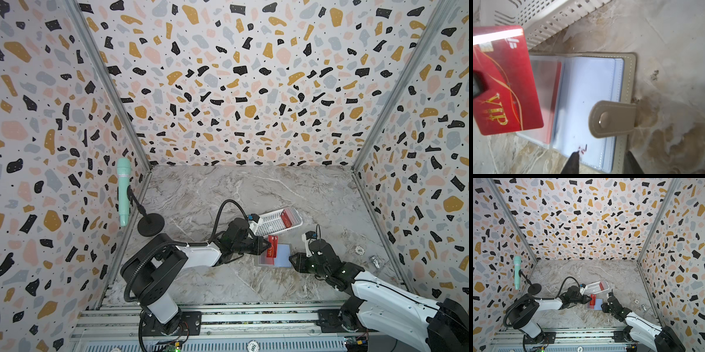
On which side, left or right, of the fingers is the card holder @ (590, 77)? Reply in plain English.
It's left for the card holder @ (590, 77).
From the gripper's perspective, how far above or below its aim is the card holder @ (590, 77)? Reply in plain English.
Around 0.027 m up, I think.
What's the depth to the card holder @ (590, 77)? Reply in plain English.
The card holder @ (590, 77) sits about 0.142 m away.
